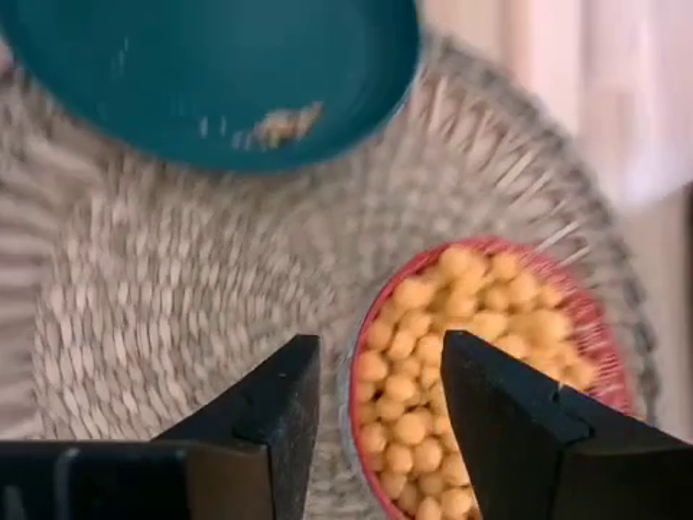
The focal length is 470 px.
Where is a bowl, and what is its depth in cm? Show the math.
Position in the image: (175, 71)
Opposite edges: (44, 85), (409, 85)
Span in the image = 409 − 44 = 365 px
True span ≈ 16.9 cm
Distance = focal length × true span / span in the image = 470 × 16.9 / 365 = 21.8 cm
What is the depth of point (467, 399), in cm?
8.8
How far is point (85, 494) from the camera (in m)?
0.035
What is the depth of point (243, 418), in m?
0.065
